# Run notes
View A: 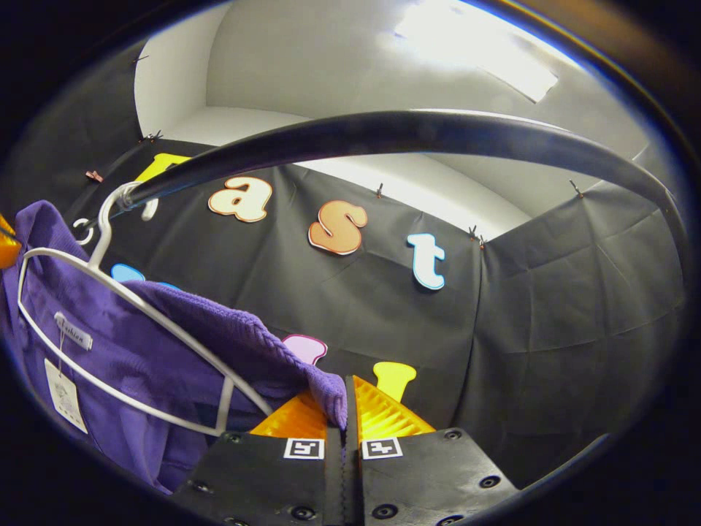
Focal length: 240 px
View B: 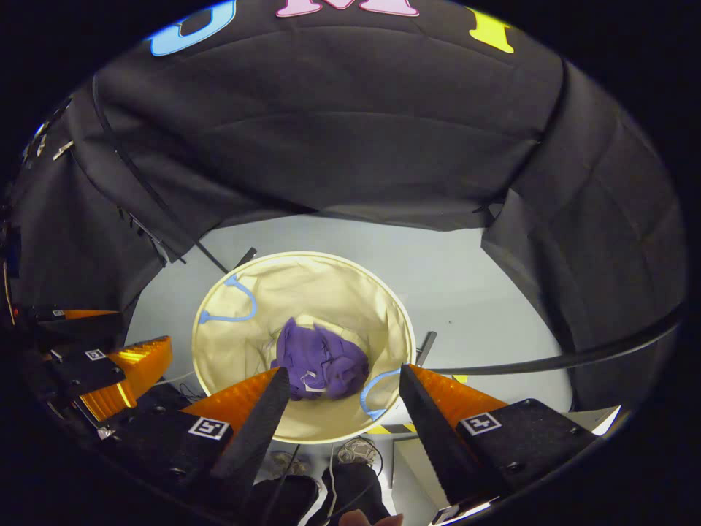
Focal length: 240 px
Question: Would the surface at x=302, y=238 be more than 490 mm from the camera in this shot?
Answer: yes

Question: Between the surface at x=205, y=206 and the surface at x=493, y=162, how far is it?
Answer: roughly 1070 mm

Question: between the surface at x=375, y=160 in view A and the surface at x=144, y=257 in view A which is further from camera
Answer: the surface at x=375, y=160 in view A

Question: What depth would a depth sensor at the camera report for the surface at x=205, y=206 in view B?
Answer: roughly 739 mm

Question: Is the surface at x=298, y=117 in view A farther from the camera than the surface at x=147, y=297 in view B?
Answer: yes

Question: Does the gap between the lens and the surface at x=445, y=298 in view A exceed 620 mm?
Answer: yes

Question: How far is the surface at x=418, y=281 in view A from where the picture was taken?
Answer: roughly 860 mm

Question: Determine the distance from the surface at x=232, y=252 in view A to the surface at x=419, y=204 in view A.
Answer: roughly 974 mm

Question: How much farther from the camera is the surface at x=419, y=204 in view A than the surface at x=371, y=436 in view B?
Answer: 729 mm

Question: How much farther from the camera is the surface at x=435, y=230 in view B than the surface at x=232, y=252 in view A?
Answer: 248 mm

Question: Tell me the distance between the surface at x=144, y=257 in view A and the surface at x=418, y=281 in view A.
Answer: roughly 968 mm

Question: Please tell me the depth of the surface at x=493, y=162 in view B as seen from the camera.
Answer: roughly 646 mm

